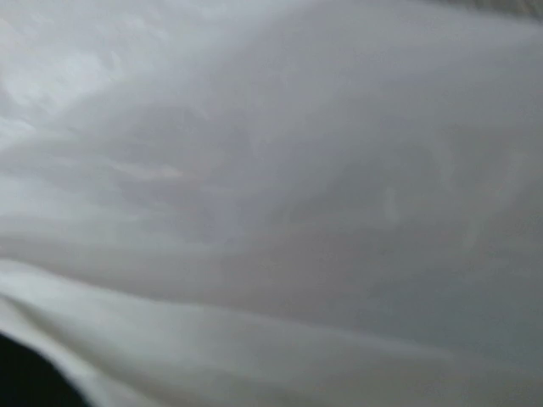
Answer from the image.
Find the depth of the spot at (308, 174).
Answer:
20.5 centimeters.
How far are the spot at (162, 123) and the spot at (1, 206) from each other?
Answer:
It's about 11.6 centimeters.
Need depth of the spot at (181, 98) from the camera.
Answer:
The depth is 21.8 centimeters.
If I'm looking through this camera, how far away is the spot at (162, 123)?
Answer:
21.7 centimeters, roughly.
Say the depth of the spot at (211, 13).
Answer:
22.3 centimeters from the camera.
What is the distance between the camera and the spot at (1, 206)?
Answer:
Maybe 21.1 centimeters.
From the camera, how far is the spot at (306, 22)?
Answer:
Close to 22.1 centimeters.
